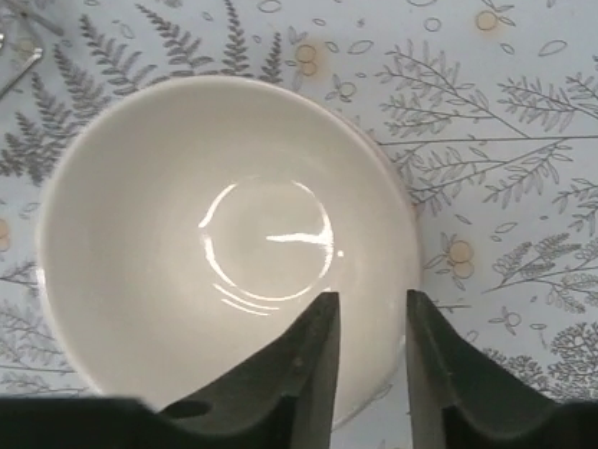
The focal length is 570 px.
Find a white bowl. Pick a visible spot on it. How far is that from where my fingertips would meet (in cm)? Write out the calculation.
Where the fingertips would meet: pixel (371, 305), depth ≈ 14.9 cm
White bowl: pixel (214, 203), depth ≈ 21.6 cm
Ahead = object depth - fingertip depth = 21.6 - 14.9 = 6.7 cm
Right of the fingertips ≈ -6.1 cm
Down from the fingertips ≈ -3.0 cm
Distance = √(ahead² + right² + down²) = √(6.7² + (-6.1)² + (-3.0)²) = 9.5 cm
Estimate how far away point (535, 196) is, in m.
0.236
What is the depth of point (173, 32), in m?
0.255
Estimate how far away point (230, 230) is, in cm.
22.0
